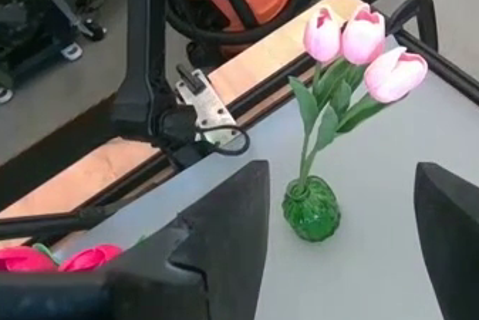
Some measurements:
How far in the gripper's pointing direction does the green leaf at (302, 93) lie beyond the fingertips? ~27.5 cm
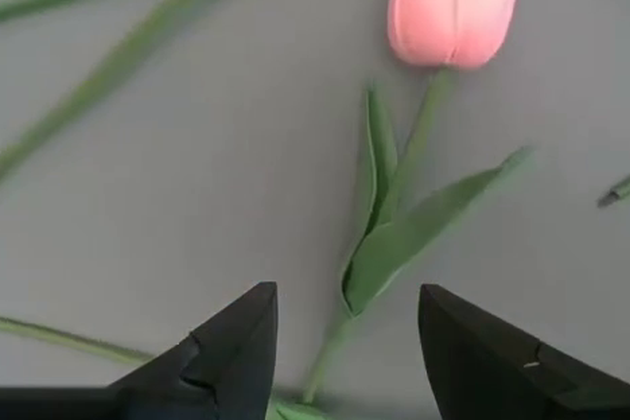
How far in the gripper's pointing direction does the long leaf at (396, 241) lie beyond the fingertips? ~5.4 cm
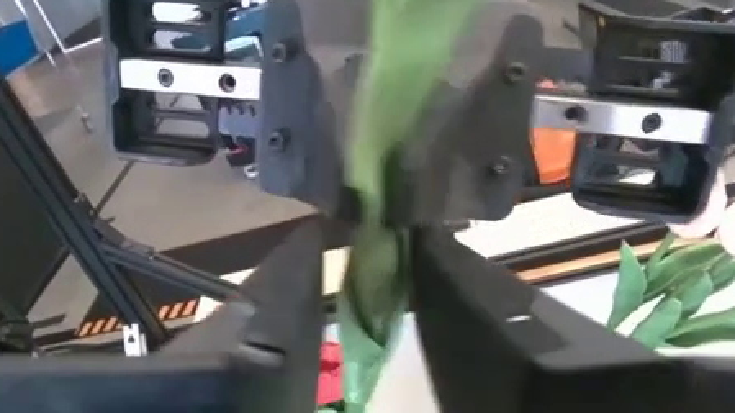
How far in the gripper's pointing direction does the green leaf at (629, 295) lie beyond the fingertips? ~19.0 cm
